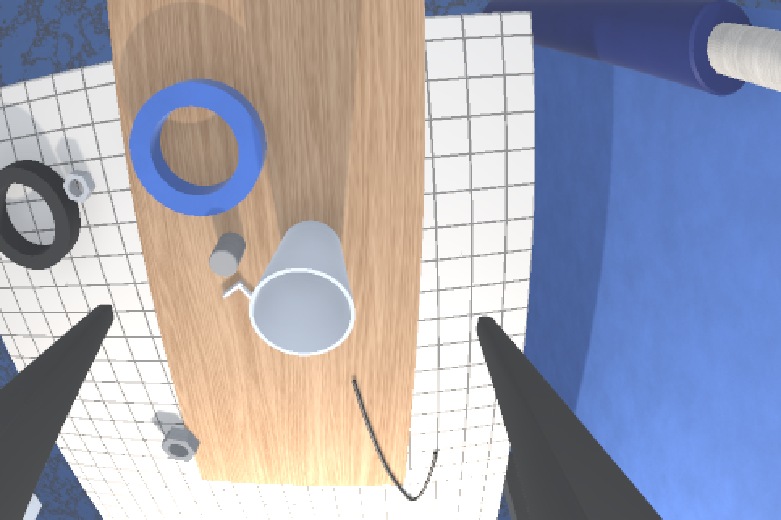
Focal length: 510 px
The hex key near <235, 288> is positioned to the gripper's left.
To line up with the cylinder near <227, 254>, the gripper must shift left.
The Euclidean distance from the gripper fingertips to the roll of tape near <159, 168> is 31.2 cm.
The nut near <75, 191> is positioned to the gripper's left.
The z-distance from the camera to the cylinder near <227, 254> is 42.3 cm.
The side of the gripper that the roll of tape near <5, 226> is on is the left.
With respect to the gripper tips, the lateral displacement of point <102, 201> is 20.4 cm left.
